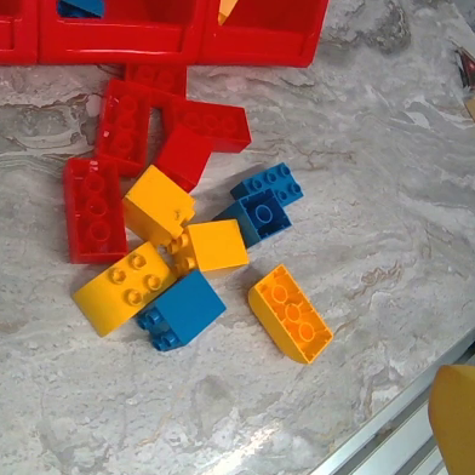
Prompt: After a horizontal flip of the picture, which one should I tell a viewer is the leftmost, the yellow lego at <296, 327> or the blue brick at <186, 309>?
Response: the yellow lego

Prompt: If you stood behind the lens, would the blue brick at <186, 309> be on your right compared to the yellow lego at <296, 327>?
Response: no

